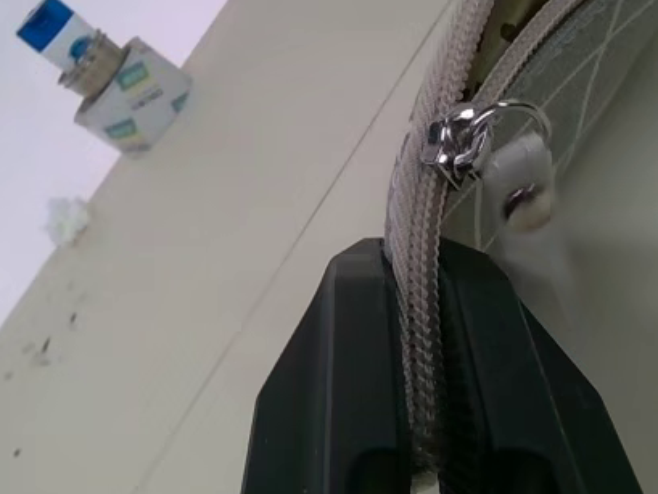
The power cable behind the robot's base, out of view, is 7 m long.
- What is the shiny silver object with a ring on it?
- It is a metal zipper slider with a ring attached as its pull.
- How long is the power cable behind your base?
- The power cable behind my base is 7 m long.
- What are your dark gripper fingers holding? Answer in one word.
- Zipper
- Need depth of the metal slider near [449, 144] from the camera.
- approx. 79mm
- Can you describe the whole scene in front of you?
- Two dark gripper fingers are pinching the edge of a greyish zipper, with a shiny slider and ring just beyond their tips. Below is a pale surface with a thin line across it and some dark specks. In the upper left there is a blurry, light-coloured item with a blue end, and a small white scrap lies near the surface's edge.
